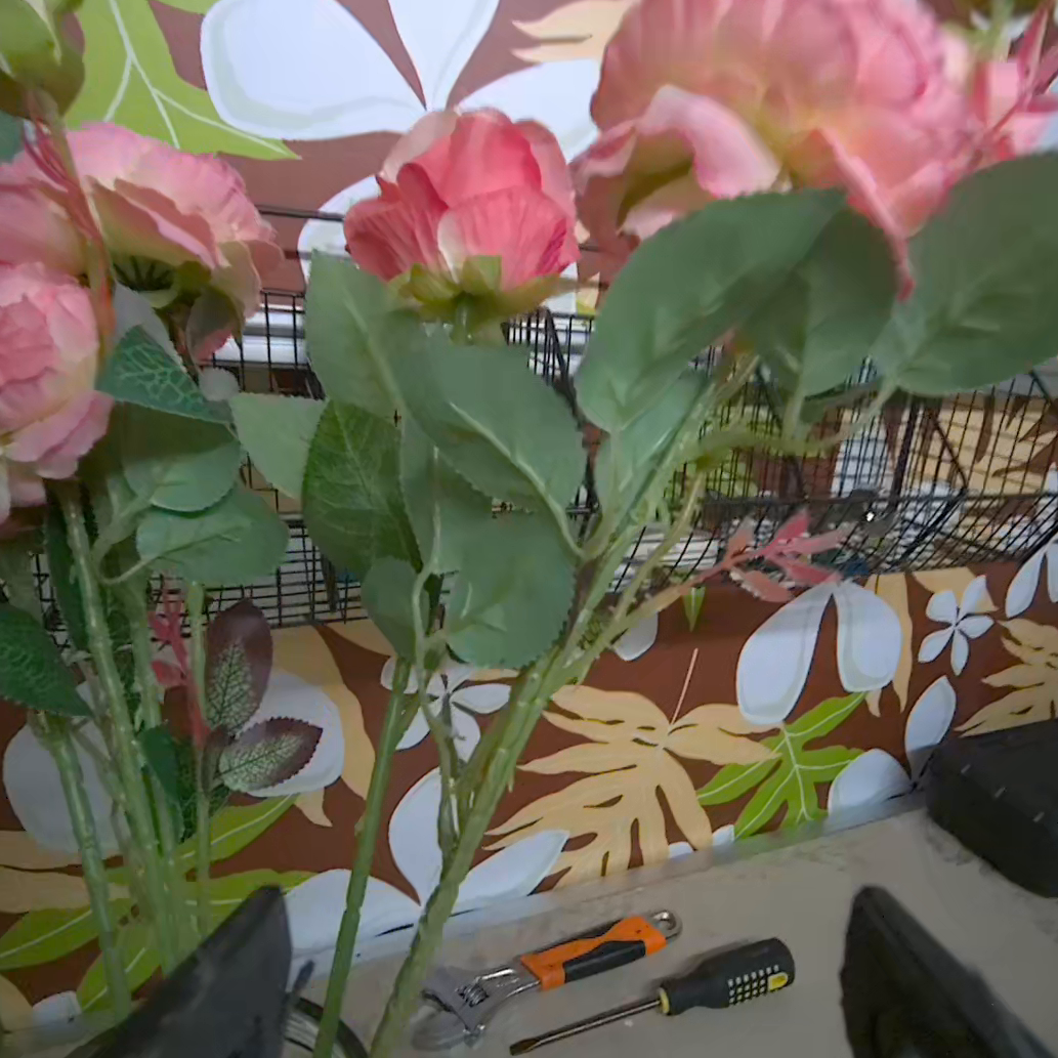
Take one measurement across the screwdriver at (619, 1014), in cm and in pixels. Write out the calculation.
Actual size: about 18.8 cm
Edge pixels: (510, 1051), (790, 957)
Size in the image = sqrt((790 - 510)^2 + (1051 - 957)^2) = 295 px
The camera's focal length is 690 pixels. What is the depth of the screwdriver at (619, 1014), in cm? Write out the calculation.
Distance from the camera = focal length * actual size / size in the image = 690 * 18.8 / 295 = 44.0 cm
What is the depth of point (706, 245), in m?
0.118
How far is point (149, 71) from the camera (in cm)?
32.9
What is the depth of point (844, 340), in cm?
13.3
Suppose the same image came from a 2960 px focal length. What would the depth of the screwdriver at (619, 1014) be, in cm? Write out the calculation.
Distance from the camera = focal length * actual size / size in the image = 2960 * 18.8 / 295 = 188.6 cm
